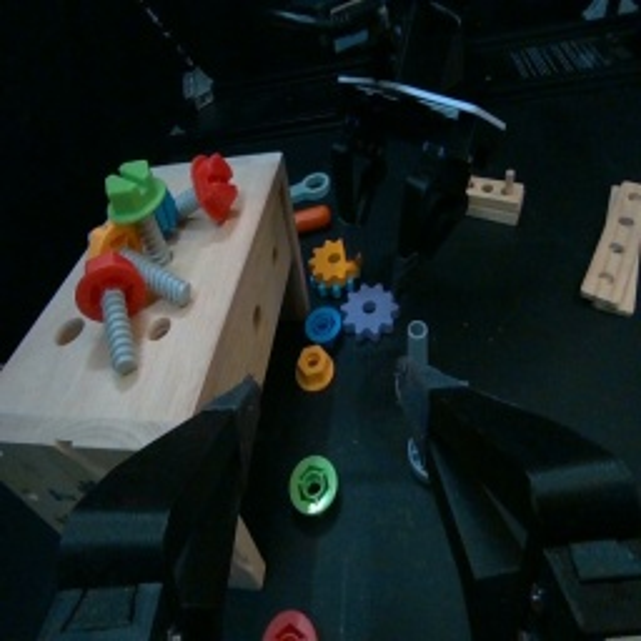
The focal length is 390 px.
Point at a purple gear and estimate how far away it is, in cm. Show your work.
Position in the image: (371, 311)
Edge pixels: (344, 312), (396, 312)
Size in the image = 396 - 344 = 52 px
True size ~ 4.9 cm
Distance from the camera = focal length * true size / size in the image = 390 * 4.9 / 52 = 36.8 cm
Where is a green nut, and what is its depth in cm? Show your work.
Position in the image: (314, 479)
Edge pixels: (291, 485), (336, 485)
Size in the image = 336 - 291 = 45 px
True size ~ 3.2 cm
Distance from the camera = focal length * true size / size in the image = 390 * 3.2 / 45 = 27.7 cm
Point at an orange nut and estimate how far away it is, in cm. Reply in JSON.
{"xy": [314, 369], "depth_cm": 34.0}
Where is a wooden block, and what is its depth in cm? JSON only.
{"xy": [68, 419], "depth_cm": 18.4}
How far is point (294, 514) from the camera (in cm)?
27.8
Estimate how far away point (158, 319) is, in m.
0.22
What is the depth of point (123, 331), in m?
0.19
